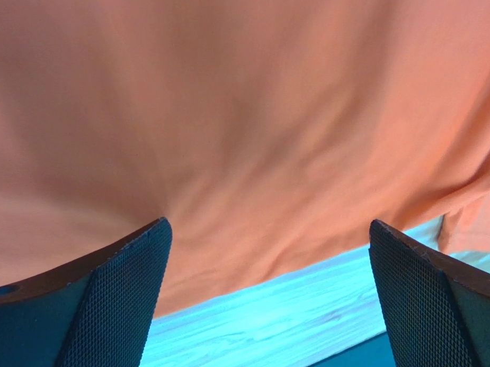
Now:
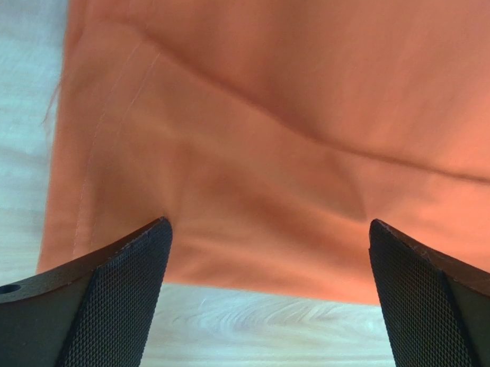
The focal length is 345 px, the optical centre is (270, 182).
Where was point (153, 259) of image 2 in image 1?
on the gripper
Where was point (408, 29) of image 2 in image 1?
out of view
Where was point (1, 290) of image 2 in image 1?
on the gripper
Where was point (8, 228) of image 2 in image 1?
out of view
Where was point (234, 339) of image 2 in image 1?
out of view
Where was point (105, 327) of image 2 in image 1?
on the gripper
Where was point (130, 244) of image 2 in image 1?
on the gripper
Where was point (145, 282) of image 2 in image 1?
on the gripper
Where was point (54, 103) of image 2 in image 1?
out of view
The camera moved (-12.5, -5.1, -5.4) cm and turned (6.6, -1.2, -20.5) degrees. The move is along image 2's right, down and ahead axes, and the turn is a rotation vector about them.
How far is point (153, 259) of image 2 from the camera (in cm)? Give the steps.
Match in image 1: it moves with the camera, so can't triangulate
Depth by eye: about 12.7 cm
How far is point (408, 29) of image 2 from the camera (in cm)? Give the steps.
Match in image 1: out of view, so can't triangulate
Depth by eye: about 12.8 cm
